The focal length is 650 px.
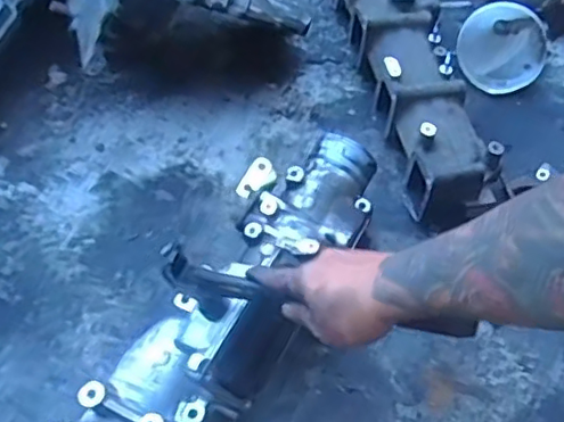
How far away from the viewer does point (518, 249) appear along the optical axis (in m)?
0.385

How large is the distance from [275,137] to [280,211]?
11.21 inches

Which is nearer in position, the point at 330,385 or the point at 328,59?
the point at 330,385

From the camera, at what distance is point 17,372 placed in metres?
0.943

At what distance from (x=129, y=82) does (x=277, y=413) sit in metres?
0.629

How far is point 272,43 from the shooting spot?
1183 mm

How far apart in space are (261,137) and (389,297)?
629 mm

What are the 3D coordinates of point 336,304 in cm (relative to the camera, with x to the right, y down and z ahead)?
(4.5, 7.3, 52.2)

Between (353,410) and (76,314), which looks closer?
(353,410)

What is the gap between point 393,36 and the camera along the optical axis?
0.985 meters

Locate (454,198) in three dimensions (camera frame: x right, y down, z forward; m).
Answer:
(0.238, -0.016, 0.876)

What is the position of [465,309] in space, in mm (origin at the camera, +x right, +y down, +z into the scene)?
(126, 68, 439)

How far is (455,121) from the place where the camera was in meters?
0.926

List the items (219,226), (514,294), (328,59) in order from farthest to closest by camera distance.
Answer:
(328,59) > (219,226) > (514,294)

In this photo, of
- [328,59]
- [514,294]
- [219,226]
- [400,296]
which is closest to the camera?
[514,294]

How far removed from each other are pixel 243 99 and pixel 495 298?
769 millimetres

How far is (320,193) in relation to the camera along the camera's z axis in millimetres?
823

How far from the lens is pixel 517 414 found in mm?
789

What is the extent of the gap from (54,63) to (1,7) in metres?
0.143

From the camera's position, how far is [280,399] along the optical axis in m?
0.868

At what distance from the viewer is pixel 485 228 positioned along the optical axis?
42.5cm

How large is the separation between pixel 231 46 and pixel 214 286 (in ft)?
2.182
